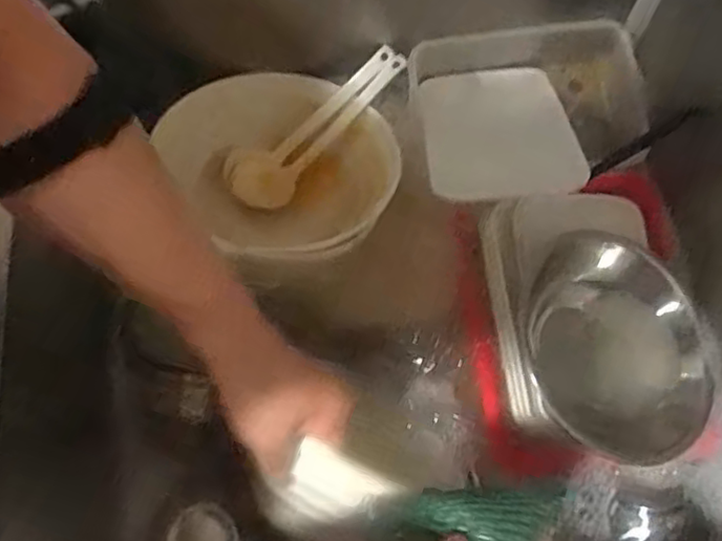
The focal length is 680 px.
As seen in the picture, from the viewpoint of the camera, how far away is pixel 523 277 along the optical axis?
0.586 meters

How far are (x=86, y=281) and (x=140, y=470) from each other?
0.153m

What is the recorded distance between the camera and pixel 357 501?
1.469 feet

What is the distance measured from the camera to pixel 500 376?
0.592 metres

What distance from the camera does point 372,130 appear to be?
0.670 m

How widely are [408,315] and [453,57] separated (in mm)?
268

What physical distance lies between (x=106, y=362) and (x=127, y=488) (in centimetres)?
9.8

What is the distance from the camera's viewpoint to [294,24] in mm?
618

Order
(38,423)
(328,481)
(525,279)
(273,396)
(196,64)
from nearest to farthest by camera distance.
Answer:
1. (273,396)
2. (328,481)
3. (38,423)
4. (525,279)
5. (196,64)

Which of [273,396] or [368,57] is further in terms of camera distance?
[368,57]

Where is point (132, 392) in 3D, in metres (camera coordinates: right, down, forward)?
(-0.181, 0.097, 0.541)

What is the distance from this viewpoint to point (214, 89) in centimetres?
66.6

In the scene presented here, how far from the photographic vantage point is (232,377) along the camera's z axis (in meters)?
0.396

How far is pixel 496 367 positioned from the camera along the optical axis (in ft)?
1.951

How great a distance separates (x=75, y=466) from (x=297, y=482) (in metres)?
0.180

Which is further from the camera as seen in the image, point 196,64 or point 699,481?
point 196,64

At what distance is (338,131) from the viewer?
0.675 metres

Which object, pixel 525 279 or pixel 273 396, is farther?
pixel 525 279

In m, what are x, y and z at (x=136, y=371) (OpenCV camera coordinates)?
(-0.178, 0.081, 0.543)

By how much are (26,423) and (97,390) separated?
5.2 centimetres

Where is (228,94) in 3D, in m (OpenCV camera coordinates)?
(-0.131, -0.173, 0.671)

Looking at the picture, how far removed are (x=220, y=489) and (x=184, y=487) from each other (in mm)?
29

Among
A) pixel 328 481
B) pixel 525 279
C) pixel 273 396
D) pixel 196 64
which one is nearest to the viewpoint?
pixel 273 396
